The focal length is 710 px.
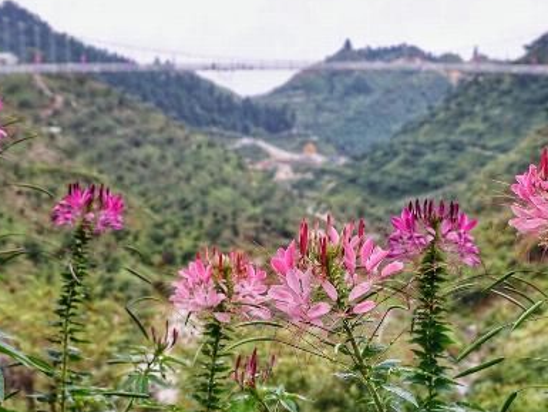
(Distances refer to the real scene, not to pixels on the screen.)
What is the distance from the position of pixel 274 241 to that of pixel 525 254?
43.2 ft

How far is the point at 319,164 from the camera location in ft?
144

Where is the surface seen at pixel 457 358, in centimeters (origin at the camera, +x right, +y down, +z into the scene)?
(26, 21, 100)

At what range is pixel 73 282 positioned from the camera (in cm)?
147

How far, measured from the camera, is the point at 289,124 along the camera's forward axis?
62.5 m

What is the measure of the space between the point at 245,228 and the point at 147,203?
302 centimetres

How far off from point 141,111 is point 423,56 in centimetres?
5187

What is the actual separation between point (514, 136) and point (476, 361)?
27.8m

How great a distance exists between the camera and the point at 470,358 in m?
7.75

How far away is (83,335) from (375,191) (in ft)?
83.9

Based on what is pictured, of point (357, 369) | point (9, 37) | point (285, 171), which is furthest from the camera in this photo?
point (9, 37)

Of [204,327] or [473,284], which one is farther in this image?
[204,327]

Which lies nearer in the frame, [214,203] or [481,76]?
[214,203]

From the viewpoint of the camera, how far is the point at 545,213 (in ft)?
2.95

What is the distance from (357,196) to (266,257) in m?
29.8

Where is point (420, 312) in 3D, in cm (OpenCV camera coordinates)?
(23, 17, 112)

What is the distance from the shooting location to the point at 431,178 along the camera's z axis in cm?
2985

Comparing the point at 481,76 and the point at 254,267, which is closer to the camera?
the point at 254,267

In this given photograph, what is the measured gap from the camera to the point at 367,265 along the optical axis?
0.85 m

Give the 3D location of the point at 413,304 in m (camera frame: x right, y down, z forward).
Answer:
(0.21, 0.15, 1.09)

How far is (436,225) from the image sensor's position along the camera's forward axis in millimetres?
1153

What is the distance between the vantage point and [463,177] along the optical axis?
1124 inches

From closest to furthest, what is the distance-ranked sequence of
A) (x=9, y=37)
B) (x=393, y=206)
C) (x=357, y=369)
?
(x=357, y=369)
(x=393, y=206)
(x=9, y=37)
